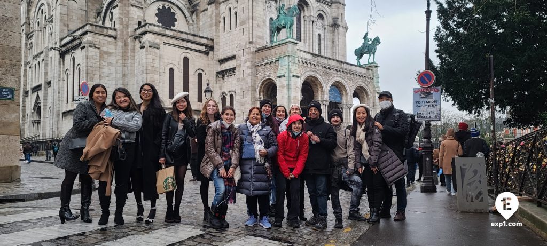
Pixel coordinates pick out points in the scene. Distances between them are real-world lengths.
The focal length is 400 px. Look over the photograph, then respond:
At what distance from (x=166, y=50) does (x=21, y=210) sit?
2383 centimetres

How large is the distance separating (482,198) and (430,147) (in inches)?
194

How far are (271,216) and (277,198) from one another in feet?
2.80

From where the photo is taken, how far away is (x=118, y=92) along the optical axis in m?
5.55

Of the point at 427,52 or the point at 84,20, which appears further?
the point at 84,20

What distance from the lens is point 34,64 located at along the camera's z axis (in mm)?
40594

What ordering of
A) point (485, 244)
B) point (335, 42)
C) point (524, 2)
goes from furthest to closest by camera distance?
1. point (335, 42)
2. point (524, 2)
3. point (485, 244)

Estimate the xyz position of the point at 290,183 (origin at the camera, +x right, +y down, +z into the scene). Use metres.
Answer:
(0.24, 0.88, 5.81)

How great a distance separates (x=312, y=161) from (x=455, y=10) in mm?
4158

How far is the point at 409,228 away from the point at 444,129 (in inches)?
2392

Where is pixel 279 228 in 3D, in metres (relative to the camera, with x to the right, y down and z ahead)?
(0.08, 1.47, 5.59)

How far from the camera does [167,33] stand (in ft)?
95.7

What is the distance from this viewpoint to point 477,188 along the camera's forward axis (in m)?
6.88

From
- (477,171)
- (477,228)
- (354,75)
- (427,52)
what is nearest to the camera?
(477,228)

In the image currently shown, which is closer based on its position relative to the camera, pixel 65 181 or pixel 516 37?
pixel 65 181

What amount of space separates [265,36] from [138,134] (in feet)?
83.5

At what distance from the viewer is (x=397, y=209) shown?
636 centimetres

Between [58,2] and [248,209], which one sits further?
[58,2]

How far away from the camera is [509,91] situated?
20.4 metres

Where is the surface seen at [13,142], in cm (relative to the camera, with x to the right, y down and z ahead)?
(-722, 55, 1112)

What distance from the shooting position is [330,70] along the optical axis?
97.0 ft

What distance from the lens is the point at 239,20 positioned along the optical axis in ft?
98.4

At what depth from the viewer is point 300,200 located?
21.1 ft
